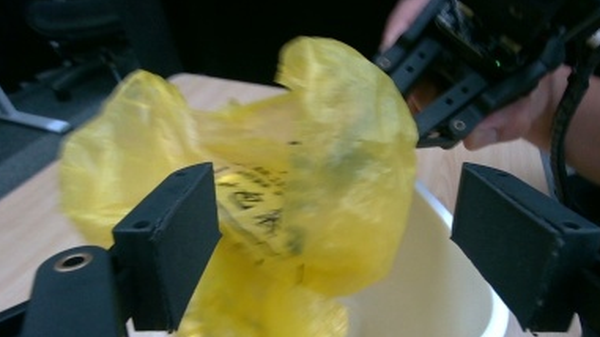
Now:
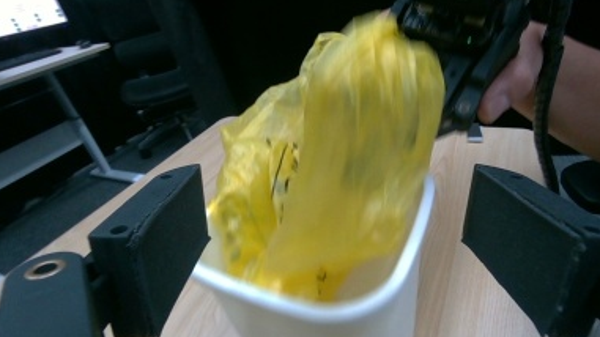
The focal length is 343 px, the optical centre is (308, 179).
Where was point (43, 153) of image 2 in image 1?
out of view
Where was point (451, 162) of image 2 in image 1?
[451, 163]
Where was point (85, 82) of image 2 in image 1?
out of view
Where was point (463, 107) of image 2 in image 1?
moved
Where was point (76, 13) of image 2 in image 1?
out of view
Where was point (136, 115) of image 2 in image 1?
[48, 47]
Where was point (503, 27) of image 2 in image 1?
moved
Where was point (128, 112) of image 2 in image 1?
[37, 42]
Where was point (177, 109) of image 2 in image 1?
[103, 46]
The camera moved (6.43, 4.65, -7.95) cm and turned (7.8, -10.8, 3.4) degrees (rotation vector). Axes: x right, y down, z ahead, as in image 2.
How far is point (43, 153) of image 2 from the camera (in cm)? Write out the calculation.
Match in image 1: out of view, so can't triangulate
Depth by eye ≈ 177.2 cm
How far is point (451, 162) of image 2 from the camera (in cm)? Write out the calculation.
Match in image 1: (451, 163)
Lens distortion: small
Without the rotation = (451, 163) rotated by (-7.8, 10.8, -3.4) degrees = (535, 199)
Parallax in x = 535 - 451 = 84 px
Pixels from centre = 535 - 308 = 227 px
Depth = (focal length × move right - pixels from centre × move ahead) / parallax = (343 × 6.43 - 227 × (-7.95)) / 84 = (2205.49 - (-1804.65)) / 84 = 4010.14 / 84 = 47.7 cm
